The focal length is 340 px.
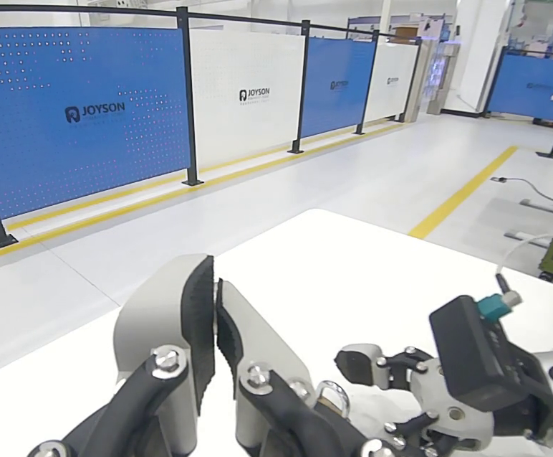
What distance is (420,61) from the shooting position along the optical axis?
5.243 meters

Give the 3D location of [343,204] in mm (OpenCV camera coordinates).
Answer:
(479, -163, 2639)

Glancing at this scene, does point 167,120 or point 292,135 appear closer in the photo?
point 167,120

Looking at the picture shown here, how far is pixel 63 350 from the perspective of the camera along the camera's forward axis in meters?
0.383

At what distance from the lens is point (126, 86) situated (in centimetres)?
218.2

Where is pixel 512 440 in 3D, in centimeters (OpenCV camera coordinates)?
(24.9, 21.8, 34.7)

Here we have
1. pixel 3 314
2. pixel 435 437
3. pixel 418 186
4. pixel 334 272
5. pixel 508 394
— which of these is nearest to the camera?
pixel 508 394

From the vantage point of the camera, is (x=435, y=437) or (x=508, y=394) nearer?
(x=508, y=394)

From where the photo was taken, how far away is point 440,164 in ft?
12.277

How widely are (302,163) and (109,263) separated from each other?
2.208 m

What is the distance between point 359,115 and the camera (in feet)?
15.527

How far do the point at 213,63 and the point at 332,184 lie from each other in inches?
51.12

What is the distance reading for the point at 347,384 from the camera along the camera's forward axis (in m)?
0.390

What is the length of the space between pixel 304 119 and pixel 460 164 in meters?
1.647

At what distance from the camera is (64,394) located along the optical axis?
0.327m

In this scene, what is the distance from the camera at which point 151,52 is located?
2.267m

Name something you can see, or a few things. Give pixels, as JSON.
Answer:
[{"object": "padlock", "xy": [332, 399]}]
